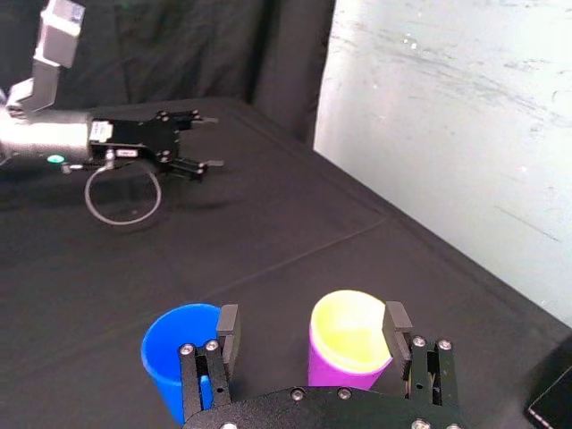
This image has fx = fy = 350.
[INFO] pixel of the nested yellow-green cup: (x=348, y=329)
